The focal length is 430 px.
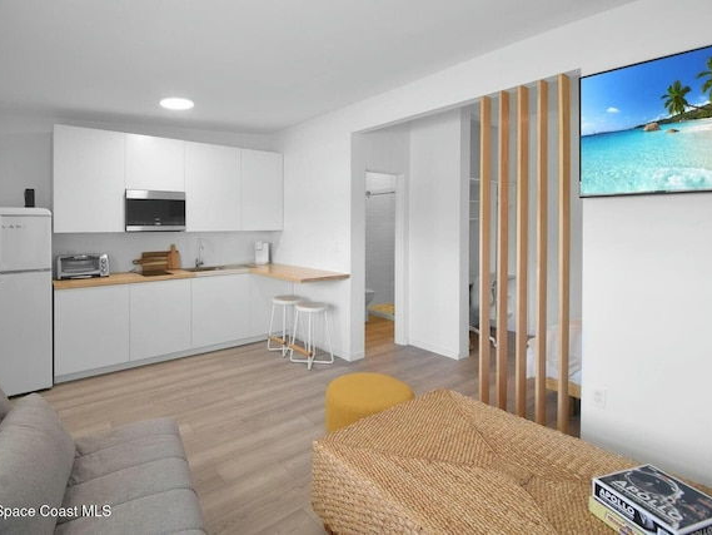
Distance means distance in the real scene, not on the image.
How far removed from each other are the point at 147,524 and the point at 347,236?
3301 millimetres

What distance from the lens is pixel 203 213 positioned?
4.80 metres

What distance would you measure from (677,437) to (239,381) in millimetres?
3169

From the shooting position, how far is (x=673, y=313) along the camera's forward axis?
2209mm

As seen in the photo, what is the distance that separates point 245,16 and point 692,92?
2299mm

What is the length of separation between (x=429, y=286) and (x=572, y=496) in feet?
10.9

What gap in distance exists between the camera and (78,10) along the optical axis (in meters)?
2.23

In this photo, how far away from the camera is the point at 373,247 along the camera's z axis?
693cm

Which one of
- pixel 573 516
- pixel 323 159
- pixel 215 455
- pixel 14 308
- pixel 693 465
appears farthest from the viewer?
pixel 323 159

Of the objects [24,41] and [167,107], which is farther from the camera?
[167,107]

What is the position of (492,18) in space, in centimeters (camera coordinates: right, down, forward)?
(77, -141, 245)

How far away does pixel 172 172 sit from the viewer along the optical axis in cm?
454

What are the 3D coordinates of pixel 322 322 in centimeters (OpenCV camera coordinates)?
(-39, 62, 484)

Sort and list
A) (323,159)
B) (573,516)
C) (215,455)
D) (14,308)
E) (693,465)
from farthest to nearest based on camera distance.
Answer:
1. (323,159)
2. (14,308)
3. (215,455)
4. (693,465)
5. (573,516)

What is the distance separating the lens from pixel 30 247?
3508 mm

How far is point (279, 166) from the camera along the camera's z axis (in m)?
5.33

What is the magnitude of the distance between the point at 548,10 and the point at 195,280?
12.6ft

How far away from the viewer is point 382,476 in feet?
5.46

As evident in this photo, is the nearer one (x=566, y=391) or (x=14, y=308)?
(x=566, y=391)

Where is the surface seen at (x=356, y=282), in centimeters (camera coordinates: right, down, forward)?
(0, 16, 449)

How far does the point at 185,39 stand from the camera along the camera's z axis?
2.61 metres

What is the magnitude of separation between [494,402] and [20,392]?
12.9 ft

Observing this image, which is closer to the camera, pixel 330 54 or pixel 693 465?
pixel 693 465
